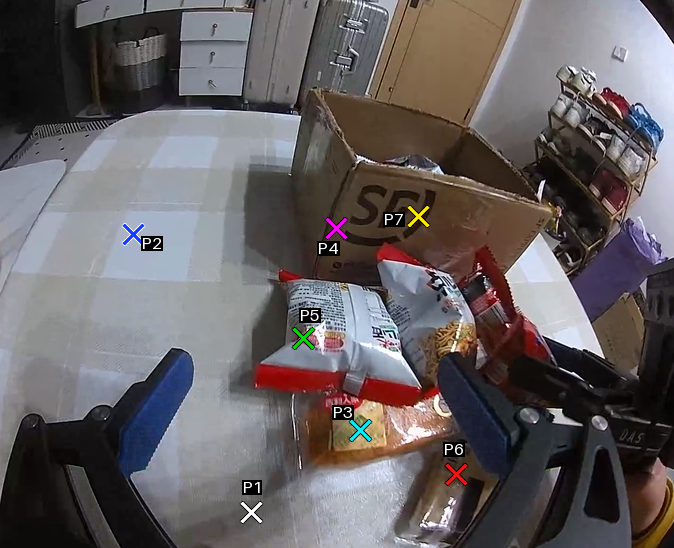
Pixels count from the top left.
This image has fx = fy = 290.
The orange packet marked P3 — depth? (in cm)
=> 13.6 cm
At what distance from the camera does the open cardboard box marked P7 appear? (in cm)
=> 18.1 cm
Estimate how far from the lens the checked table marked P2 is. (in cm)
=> 20.7 cm
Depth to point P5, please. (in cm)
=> 14.1 cm
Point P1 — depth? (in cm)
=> 11.5 cm
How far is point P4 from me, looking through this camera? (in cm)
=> 17.8 cm
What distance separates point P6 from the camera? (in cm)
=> 14.3 cm
